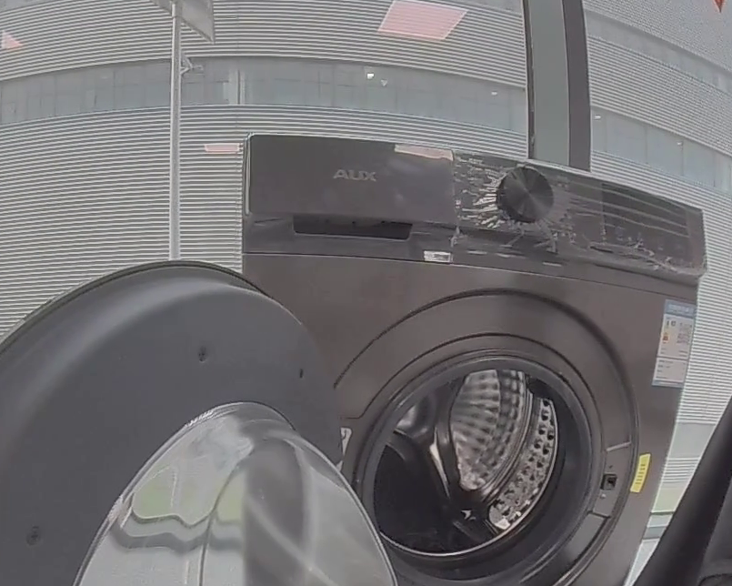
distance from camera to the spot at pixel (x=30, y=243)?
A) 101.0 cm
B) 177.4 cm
A)
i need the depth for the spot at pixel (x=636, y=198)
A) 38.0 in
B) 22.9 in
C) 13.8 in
B)
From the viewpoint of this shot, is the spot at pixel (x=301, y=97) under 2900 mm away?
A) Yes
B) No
A)
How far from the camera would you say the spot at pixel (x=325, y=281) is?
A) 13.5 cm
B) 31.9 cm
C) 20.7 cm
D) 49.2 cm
D)
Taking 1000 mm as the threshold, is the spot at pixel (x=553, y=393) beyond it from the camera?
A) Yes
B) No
B)
